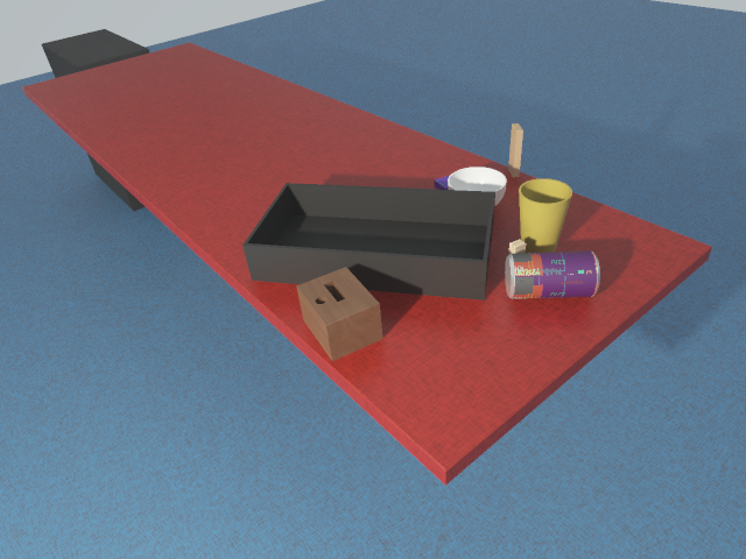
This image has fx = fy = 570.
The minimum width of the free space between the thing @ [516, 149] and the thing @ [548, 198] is 20.2 centimeters.
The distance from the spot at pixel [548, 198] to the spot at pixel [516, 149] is 21.3 centimeters.
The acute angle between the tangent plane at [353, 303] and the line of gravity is 90°.
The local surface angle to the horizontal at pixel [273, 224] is 90°.
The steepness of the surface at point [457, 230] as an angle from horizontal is 1°.
